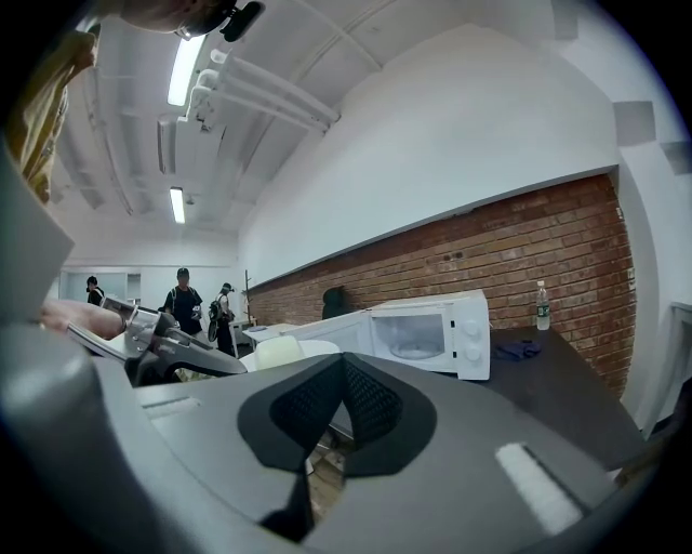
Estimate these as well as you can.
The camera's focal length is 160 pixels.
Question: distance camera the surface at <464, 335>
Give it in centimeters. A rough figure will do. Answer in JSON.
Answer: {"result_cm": 42}

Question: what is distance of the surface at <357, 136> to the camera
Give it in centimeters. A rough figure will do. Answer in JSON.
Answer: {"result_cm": 118}

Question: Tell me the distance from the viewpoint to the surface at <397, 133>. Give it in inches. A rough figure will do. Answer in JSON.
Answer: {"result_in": 37}

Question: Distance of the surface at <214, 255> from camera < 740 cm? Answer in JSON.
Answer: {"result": true}

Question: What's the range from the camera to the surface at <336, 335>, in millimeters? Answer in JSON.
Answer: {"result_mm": 560}

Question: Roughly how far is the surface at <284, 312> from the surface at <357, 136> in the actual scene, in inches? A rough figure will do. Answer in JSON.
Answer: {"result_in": 94}

